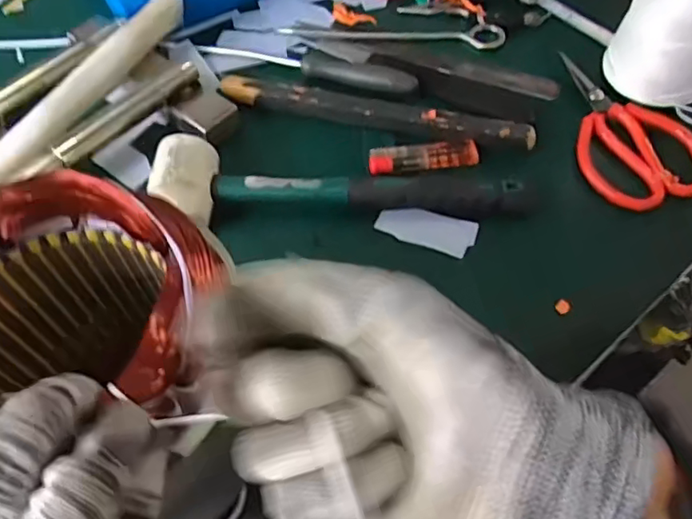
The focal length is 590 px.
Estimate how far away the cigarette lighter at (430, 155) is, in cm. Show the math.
Edge pixels: (368, 164), (478, 152)
True span ~ 8.9 cm
Span in the image = sqrt((478 - 368)**2 + (164 - 152)**2) = 111 px
Depth = focal length * true span / span in the image = 590 * 8.9 / 111 = 47.3 cm
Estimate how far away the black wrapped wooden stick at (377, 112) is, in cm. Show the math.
Edge pixels: (219, 86), (536, 142)
True span ~ 26.7 cm
Span in the image = sqrt((536 - 219)**2 + (142 - 86)**2) = 322 px
Depth = focal length * true span / span in the image = 590 * 26.7 / 322 = 48.9 cm
